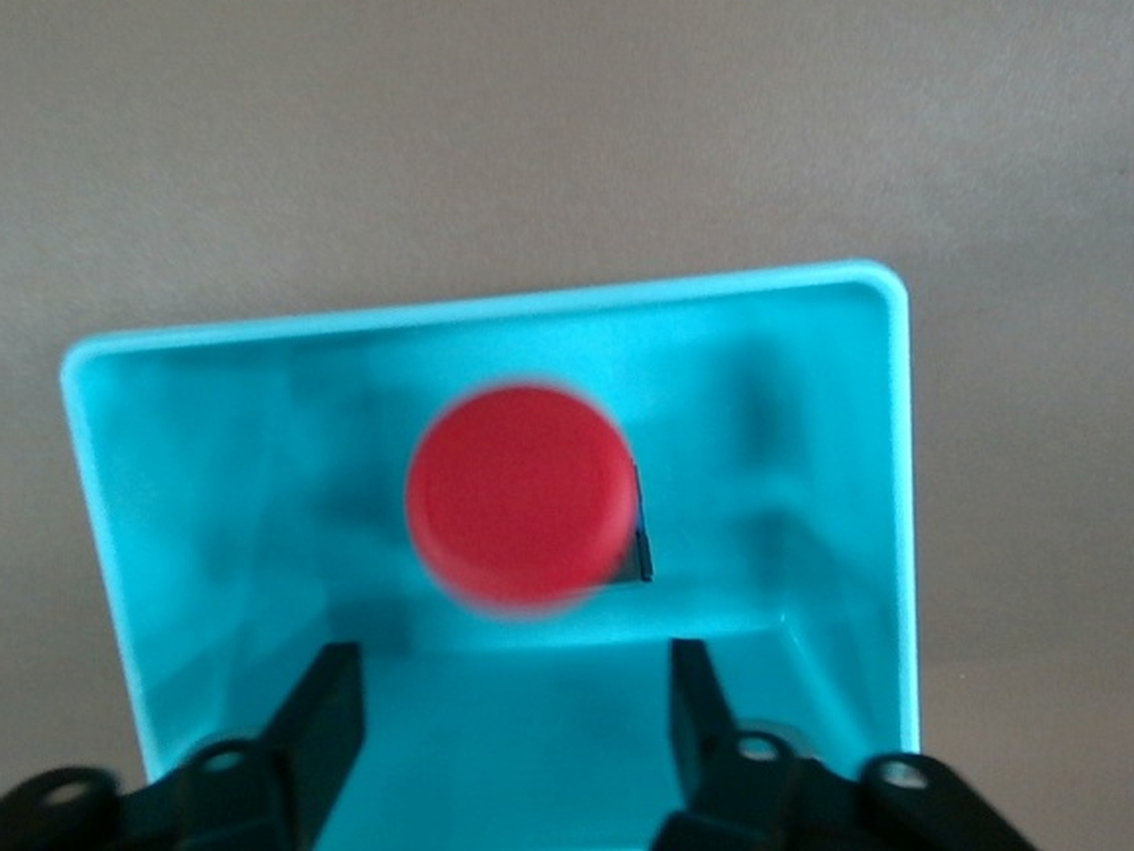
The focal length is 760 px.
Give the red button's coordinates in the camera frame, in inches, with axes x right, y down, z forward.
[-0.2, 0.6, 3.9]
